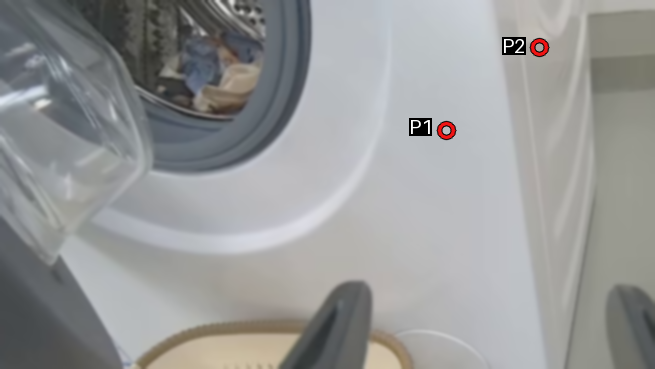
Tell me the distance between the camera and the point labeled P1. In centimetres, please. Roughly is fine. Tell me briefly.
Roughly 38 cm from the viewpoint.
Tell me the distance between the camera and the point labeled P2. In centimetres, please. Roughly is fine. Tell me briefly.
The depth is 42 cm.
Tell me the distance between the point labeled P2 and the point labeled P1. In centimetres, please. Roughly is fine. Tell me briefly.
They're about 11 cm apart.
